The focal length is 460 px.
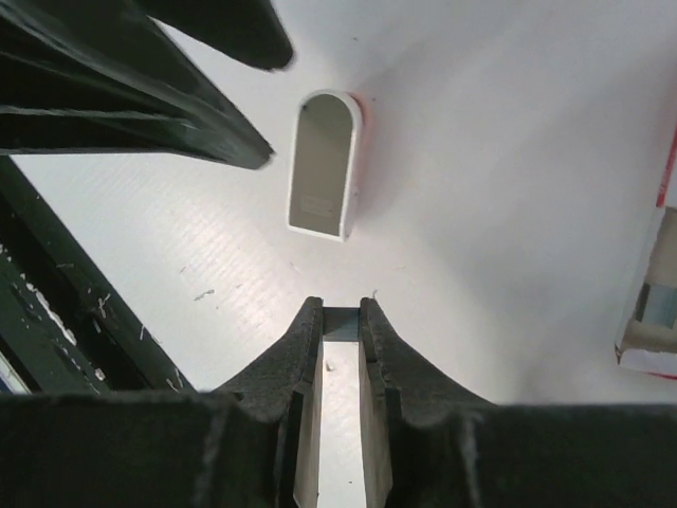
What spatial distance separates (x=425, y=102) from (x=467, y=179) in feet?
0.136

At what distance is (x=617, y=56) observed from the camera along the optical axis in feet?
0.636

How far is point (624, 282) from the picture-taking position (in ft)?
0.653

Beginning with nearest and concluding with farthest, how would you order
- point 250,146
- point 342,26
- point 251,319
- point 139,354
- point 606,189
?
point 250,146
point 606,189
point 342,26
point 251,319
point 139,354

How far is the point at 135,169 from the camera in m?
0.253

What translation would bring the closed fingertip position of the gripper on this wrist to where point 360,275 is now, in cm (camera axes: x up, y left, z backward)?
(0.6, -1.0, -7.8)

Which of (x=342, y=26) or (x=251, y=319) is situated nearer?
(x=342, y=26)

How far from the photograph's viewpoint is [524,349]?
0.692ft

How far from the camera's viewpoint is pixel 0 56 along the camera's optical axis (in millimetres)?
98

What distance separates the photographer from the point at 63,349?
0.883 ft

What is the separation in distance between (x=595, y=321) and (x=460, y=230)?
0.073 metres

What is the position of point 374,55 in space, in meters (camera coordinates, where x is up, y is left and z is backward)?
(0.096, -0.018, -0.218)

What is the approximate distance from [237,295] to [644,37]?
0.737 feet

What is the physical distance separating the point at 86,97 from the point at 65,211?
0.613 feet

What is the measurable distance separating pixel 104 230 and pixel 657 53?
28.8 centimetres

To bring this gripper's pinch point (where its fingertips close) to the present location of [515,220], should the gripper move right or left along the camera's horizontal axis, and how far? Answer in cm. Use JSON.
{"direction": "right", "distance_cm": 8.1}

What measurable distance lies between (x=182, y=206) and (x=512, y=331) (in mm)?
181

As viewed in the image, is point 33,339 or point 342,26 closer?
point 342,26

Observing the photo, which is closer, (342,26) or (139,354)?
(342,26)

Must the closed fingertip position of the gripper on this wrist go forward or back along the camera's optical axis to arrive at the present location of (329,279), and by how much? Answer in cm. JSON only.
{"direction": "forward", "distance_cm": 8.2}

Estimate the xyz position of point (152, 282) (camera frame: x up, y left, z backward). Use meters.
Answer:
(-0.016, 0.103, -0.255)

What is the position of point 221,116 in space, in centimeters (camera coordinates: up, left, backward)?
(3.5, 3.0, -11.6)

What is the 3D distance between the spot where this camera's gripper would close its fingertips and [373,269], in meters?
0.078

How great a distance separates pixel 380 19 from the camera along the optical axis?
8.54 inches

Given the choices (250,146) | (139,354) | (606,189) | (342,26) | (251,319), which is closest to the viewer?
(250,146)

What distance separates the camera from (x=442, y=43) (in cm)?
21.1

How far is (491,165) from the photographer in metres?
0.209
